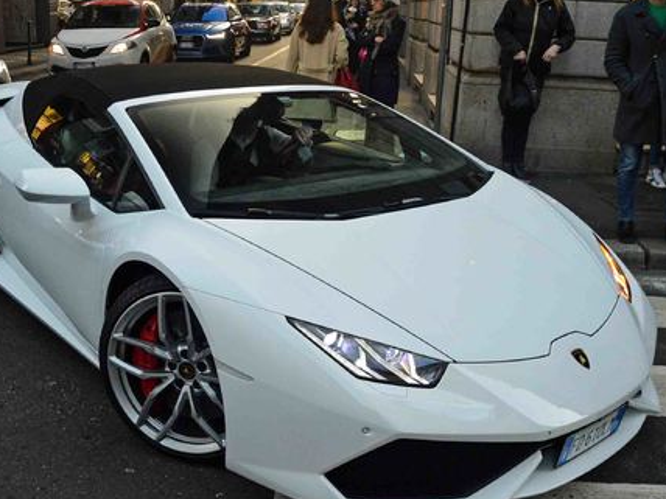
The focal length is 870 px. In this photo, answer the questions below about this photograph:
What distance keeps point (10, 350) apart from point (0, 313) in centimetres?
53

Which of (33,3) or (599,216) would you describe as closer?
(599,216)

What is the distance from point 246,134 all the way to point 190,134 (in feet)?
0.84

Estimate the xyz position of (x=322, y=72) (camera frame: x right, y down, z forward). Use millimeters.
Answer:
(-97, -1643, 8067)

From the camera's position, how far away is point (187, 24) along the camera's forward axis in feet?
74.8

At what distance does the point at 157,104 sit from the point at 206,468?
1.57 metres

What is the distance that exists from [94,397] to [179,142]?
1.14m

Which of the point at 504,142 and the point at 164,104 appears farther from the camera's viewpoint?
the point at 504,142

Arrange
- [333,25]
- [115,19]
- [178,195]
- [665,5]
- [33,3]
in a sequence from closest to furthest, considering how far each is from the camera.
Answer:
1. [178,195]
2. [665,5]
3. [333,25]
4. [115,19]
5. [33,3]

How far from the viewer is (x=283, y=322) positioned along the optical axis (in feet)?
8.67

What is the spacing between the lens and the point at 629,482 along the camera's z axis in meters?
3.19

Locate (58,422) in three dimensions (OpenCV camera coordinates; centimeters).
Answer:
(-110, 69, 341)

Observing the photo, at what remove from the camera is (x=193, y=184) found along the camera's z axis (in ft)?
10.9

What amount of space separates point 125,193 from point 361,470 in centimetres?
153

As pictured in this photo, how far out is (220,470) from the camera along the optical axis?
308 cm

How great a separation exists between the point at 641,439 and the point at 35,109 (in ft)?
10.8

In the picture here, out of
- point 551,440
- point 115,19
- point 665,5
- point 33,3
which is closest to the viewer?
point 551,440

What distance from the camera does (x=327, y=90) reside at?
170 inches

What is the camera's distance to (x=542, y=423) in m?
2.58

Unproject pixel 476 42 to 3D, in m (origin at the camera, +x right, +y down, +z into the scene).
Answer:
(1.49, -2.16, 9.20)

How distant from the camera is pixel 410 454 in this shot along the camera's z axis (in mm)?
2516

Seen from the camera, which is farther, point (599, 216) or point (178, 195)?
point (599, 216)

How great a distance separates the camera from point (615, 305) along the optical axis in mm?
3209
